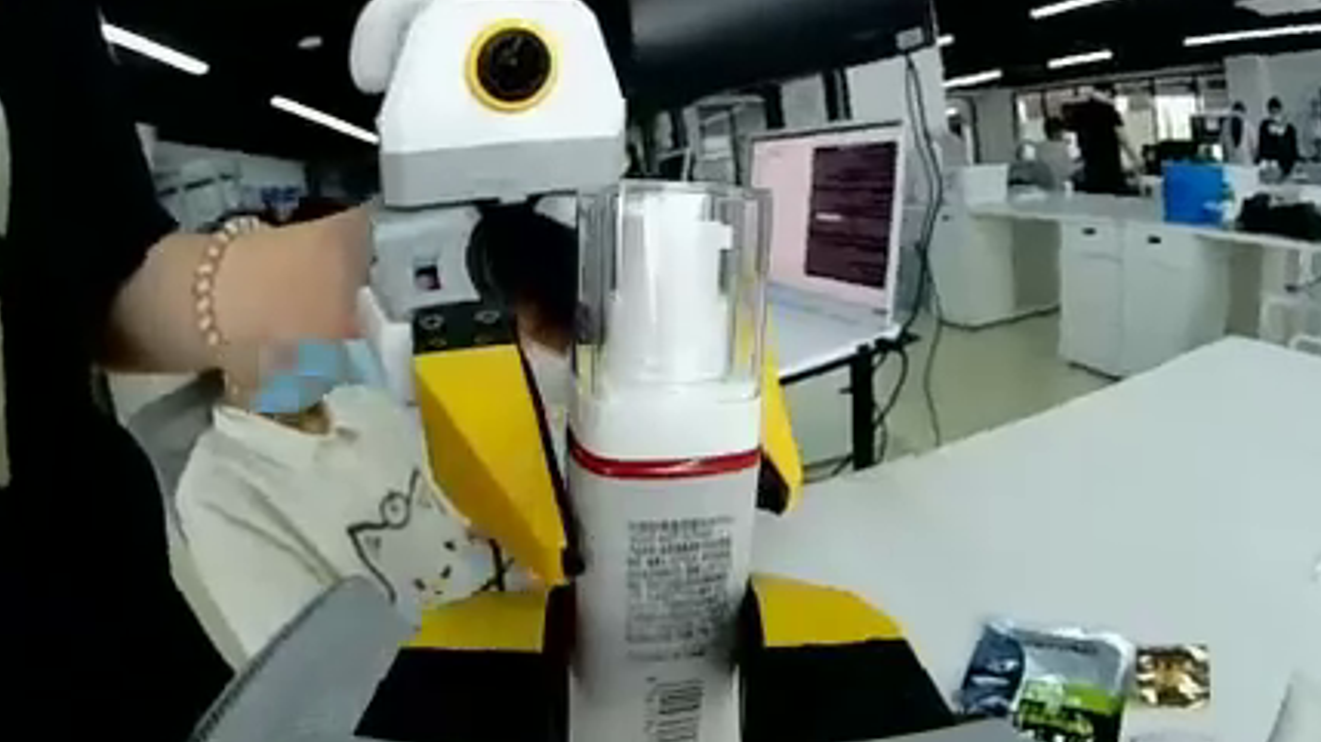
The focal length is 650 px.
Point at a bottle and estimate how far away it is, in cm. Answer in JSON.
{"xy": [663, 420], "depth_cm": 8.9}
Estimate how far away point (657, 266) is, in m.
0.089
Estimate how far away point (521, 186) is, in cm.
19.0
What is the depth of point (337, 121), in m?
4.877
